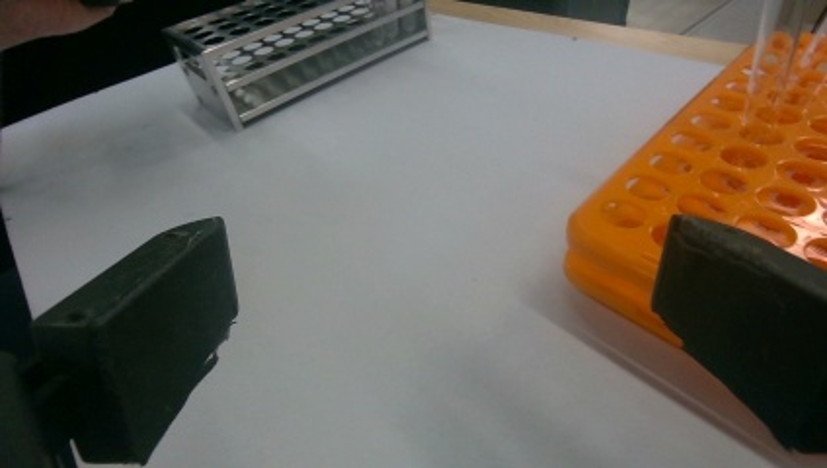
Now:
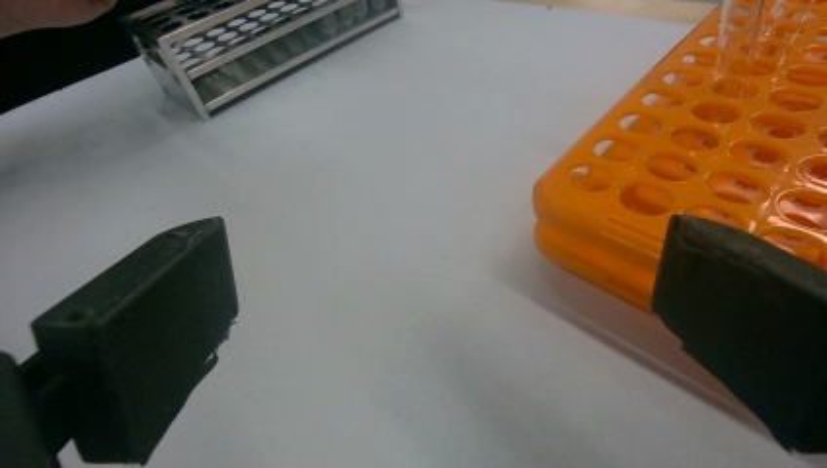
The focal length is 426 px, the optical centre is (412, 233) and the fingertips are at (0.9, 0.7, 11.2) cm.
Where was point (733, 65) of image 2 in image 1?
[760, 111]
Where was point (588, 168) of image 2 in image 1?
[618, 204]
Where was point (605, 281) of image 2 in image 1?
[633, 313]
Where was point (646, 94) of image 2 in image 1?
[675, 135]
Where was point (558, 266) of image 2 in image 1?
[587, 295]
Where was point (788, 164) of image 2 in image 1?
[813, 210]
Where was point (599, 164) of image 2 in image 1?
[632, 201]
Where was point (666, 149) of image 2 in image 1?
[695, 190]
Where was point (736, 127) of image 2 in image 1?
[763, 172]
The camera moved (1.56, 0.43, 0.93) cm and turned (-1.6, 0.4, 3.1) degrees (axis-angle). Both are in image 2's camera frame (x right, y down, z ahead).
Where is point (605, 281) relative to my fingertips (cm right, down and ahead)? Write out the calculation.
In image 1: (633, 313)
Lens distortion: small
Without the rotation = (633, 313) rotated by (1.6, -0.4, -3.1) degrees = (632, 289)
Shift in x = 632 - 605 = 27 px
Pixels from centre = 632 - 412 = 220 px
Depth = (focal length · move right - pixels from centre · move ahead) / shift = (426 · 1.56 - 220 · 0.93) / 27 = (664.56 - 204.6) / 27 = 459.96 / 27 = 17.0 cm
Right of the camera = (x - centre x) · depth / focal length = (605 - 412) · 17.0 / 426 = 7.7 cm
Down from the camera = (y - centre y) · depth / focal length = (281 - 233) · 17.0 / 426 = 1.9 cm
Offset = (right, down, depth) - fingertips = (7.7, 1.9, 17.0) - (0.9, 0.7, 11.2) = (6.8, 1.2, 5.8) cm
Between the fingers? no
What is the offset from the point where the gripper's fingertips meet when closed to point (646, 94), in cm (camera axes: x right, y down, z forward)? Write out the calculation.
In image 1: (675, 135)
Lens distortion: small
Without the rotation = (675, 135) rotated by (1.6, -0.4, -3.1) degrees = (667, 109)
Shift in x = 667 - 646 = 21 px
Pixels from centre = 667 - 412 = 255 px
Depth = (focal length · move right - pixels from centre · move ahead) / shift = (426 · 1.56 - 255 · 0.93) / 21 = (664.56 - 237.15) / 21 = 427.41 / 21 = 20.4 cm
Right of the camera = (x - centre x) · depth / focal length = (646 - 412) · 20.4 / 426 = 11.2 cm
Down from the camera = (y - centre y) · depth / focal length = (94 - 233) · 20.4 / 426 = -6.7 cm
Offset = (right, down, depth) - fingertips = (11.2, -6.7, 20.4) - (0.9, 0.7, 11.2) = (10.3, -7.4, 9.2) cm
Between the fingers? no
